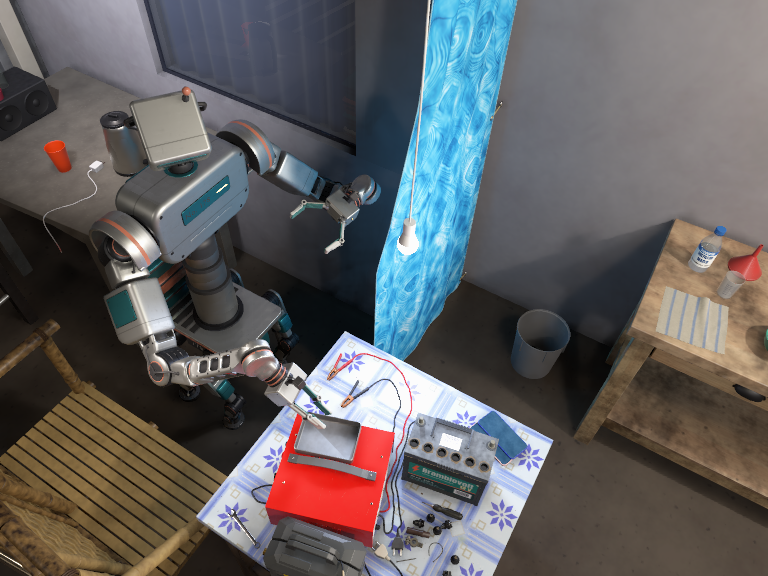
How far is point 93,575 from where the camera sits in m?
1.508

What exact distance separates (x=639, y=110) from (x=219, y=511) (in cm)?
193.1

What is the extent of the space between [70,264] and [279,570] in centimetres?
241.4

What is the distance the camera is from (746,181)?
2095 millimetres

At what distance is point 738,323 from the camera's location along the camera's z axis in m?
2.005

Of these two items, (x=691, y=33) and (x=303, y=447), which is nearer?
(x=303, y=447)

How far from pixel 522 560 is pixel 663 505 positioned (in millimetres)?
665

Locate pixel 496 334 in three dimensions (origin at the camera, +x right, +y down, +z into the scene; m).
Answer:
(0.572, 0.237, 3.026)

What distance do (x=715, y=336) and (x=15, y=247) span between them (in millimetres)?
3193

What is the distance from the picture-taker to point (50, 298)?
308.2cm

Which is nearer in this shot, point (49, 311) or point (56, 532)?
point (56, 532)

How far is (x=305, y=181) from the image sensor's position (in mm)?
2148

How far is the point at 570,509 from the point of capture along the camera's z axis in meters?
2.468

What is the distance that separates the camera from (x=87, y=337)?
2.936m

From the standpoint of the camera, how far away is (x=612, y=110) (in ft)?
7.157

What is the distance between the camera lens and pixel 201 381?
5.298 feet

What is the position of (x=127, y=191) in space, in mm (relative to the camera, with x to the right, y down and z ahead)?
(-741, -279, 1719)

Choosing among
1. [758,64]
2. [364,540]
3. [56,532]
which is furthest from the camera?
[758,64]

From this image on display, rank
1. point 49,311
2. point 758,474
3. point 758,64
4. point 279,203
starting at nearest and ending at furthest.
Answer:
point 758,64 → point 758,474 → point 279,203 → point 49,311

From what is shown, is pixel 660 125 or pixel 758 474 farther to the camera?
pixel 758 474

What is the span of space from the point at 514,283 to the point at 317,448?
5.553 feet

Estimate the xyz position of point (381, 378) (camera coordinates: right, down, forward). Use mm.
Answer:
(-8, 305, 2008)

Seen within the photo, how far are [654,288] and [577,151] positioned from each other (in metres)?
0.637
